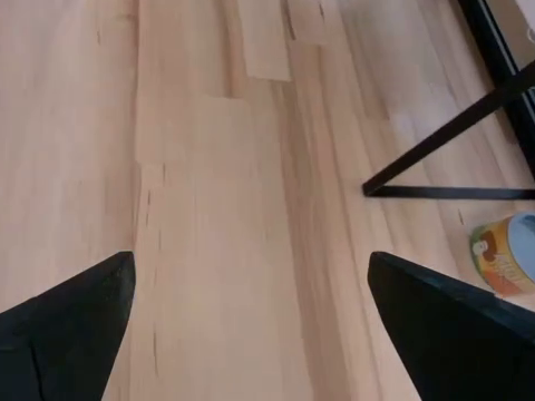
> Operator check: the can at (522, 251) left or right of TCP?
Right
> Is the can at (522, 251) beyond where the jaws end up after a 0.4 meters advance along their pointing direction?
Nope
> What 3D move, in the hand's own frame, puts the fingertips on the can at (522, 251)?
Right by 0.226 meters; down by 0.079 meters; forward by 0.156 meters
